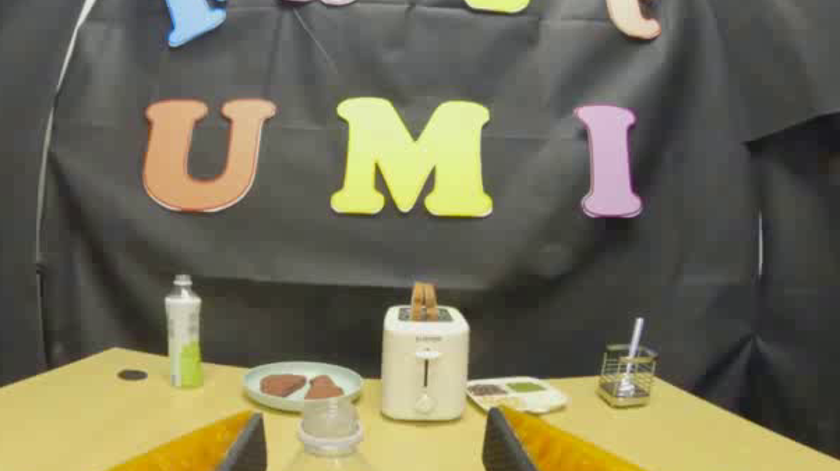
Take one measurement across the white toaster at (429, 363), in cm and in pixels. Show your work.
Real size ~ 11.5 cm
Endpoints: (382, 362), (466, 364)
Apparent size = sqrt((466 - 382)**2 + (364 - 362)**2) = 84 px
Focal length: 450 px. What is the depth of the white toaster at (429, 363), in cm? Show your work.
Distance from the camera = focal length * real size / apparent size = 450 * 11.5 / 84 = 61.6 cm
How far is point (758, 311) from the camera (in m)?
0.82
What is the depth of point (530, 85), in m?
0.90
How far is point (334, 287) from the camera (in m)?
0.86
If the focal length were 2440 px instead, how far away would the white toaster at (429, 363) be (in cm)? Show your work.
Distance from the camera = focal length * real size / apparent size = 2440 * 11.5 / 84 = 334.0 cm
